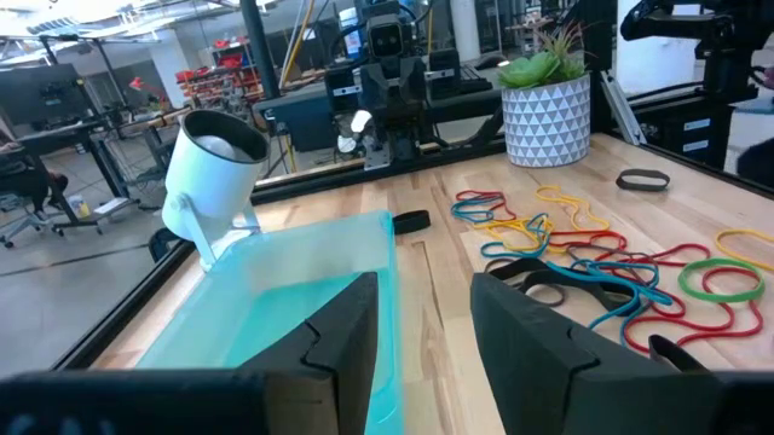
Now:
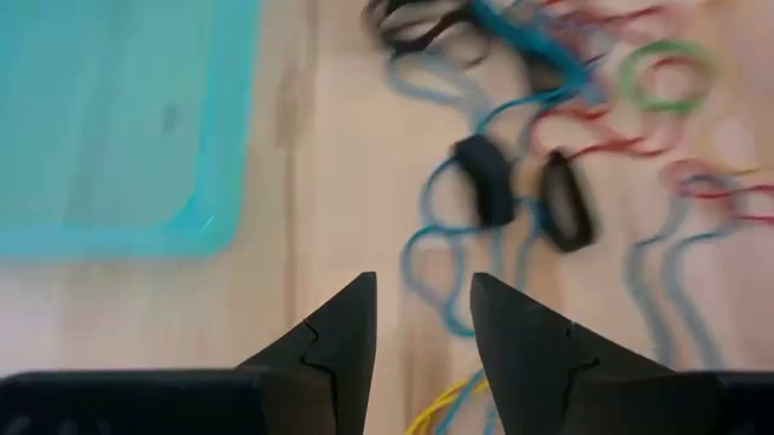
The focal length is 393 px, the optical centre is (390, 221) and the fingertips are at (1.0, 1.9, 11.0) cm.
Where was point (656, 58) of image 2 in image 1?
[705, 271]
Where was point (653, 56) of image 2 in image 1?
[702, 270]
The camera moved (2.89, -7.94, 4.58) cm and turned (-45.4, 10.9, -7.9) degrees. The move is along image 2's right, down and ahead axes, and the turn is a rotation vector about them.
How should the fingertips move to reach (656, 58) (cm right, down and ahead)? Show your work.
Match in image 1: (705, 271)
Lens distortion: small
Corrected for the turn = (705, 271) rotated by (45.4, -10.9, 7.9) degrees = (654, -22)
Parallax in y = -22 − 58 = -80 px
Pixels from centre = -22 − 221 = -243 px
Depth = (focal length × move down − pixels from centre × move ahead) ÷ parallax = (393 × (-7.94) − (-243) × 4.58) ÷ (-80) = (-3120.42 − (-1112.94)) ÷ (-80) = -2007.48 ÷ (-80) = 25.1 cm
Right of the camera ≈ 17.2 cm
Down from the camera ≈ -10.5 cm
From the fingertips = (right, down, depth) − fingertips = (17.2, -10.5, 25.1) − (1.0, 1.9, 11.0) = (16.2, -12.4, 14.1) cm
If I closed now, would that point be between the fingertips? no
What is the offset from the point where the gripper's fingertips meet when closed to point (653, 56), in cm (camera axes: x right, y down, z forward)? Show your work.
Match in image 1: (702, 270)
Lens distortion: small
Corrected for the turn = (702, 270) rotated by (45.4, -10.9, 7.9) degrees = (652, -24)
Parallax in y = -24 − 56 = -80 px
Pixels from centre = -24 − 221 = -245 px
Depth = (focal length × move down − pixels from centre × move ahead) ÷ parallax = (393 × (-7.94) − (-245) × 4.58) ÷ (-80) = (-3120.42 − (-1122.1)) ÷ (-80) = -1998.32 ÷ (-80) = 25.0 cm
Right of the camera ≈ 17.0 cm
Down from the camera ≈ -10.7 cm
From the fingertips = (right, down, depth) − fingertips = (17.0, -10.7, 25.0) − (1.0, 1.9, 11.0) = (16.0, -12.6, 14.0) cm
If I closed now, would that point be between the fingertips? no
